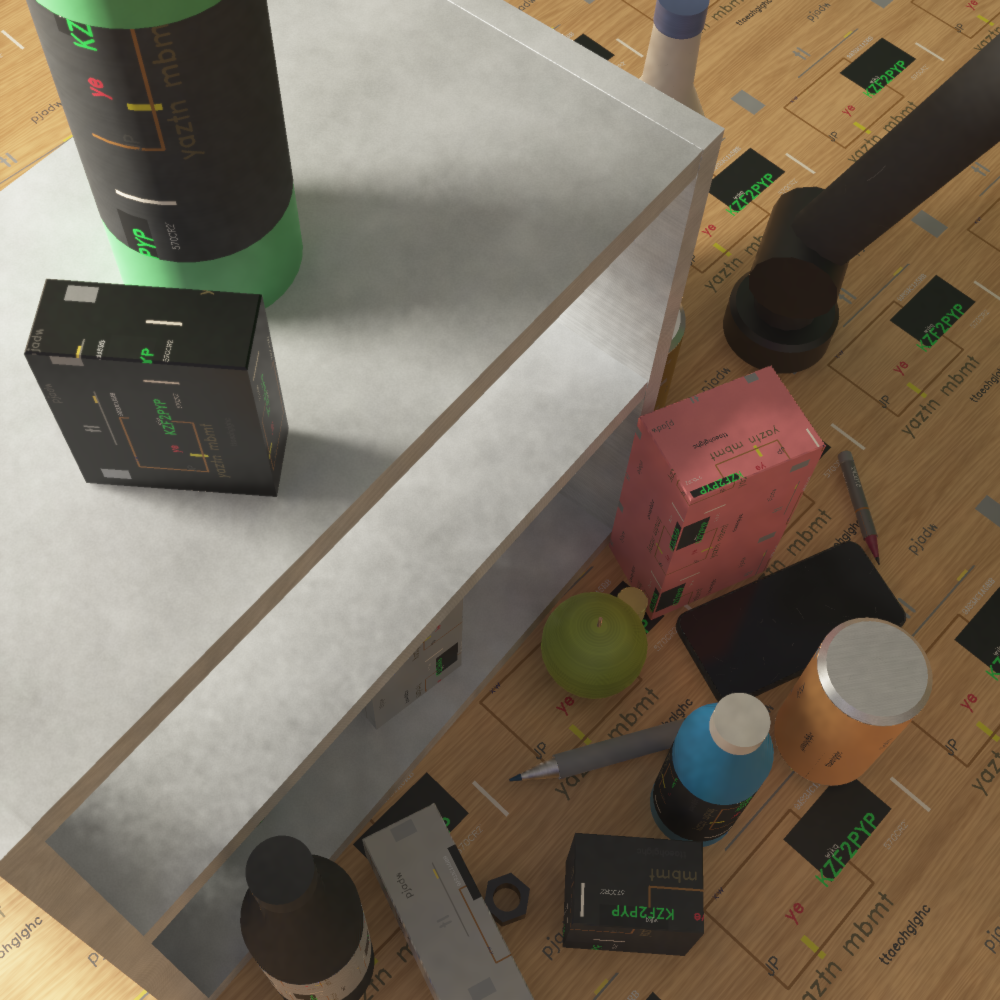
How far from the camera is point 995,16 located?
1.193m

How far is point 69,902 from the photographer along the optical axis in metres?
0.492

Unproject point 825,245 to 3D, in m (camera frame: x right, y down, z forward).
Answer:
(0.219, -0.171, 0.883)

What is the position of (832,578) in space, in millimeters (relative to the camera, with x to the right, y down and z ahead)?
(228, 54, 901)

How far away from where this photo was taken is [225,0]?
0.407m

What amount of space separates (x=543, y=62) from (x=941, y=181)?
32.2 centimetres

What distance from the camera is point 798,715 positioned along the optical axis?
0.794m

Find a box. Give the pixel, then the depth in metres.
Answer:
[633,894], 0.732 metres

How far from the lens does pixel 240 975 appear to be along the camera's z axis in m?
0.771

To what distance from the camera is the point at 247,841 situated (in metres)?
0.792

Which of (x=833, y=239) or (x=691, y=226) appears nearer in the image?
(x=691, y=226)

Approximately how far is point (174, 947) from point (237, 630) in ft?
1.213

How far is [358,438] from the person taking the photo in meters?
0.506

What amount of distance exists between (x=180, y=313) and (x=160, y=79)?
7.4 cm

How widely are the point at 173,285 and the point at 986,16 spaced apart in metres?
0.959

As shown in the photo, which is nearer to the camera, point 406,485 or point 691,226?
point 691,226

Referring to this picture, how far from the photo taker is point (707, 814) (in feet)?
2.469

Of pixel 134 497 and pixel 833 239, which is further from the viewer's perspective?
pixel 833 239
